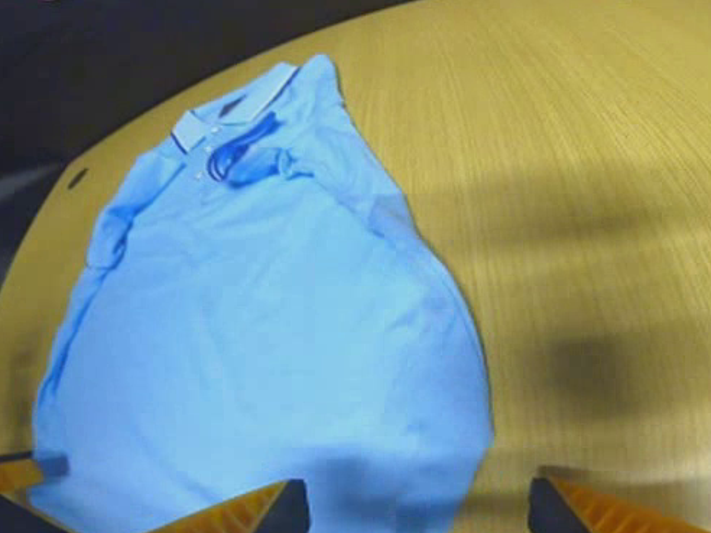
The distance separating the shirt near column 263, row 341 and pixel column 678, row 83 is roughly 323 millimeters.
The distance separating pixel column 419, row 234 and pixel column 574, row 328 is roughly 103 millimeters.
The distance separating pixel column 620, row 188 and pixel column 366, row 324 is roughly 154 millimeters.
The distance separating pixel column 565, row 195 and pixel column 567, row 332 is roughly 87 millimeters.
The image puts the shirt near column 263, row 341 at a depth of 253 millimeters.
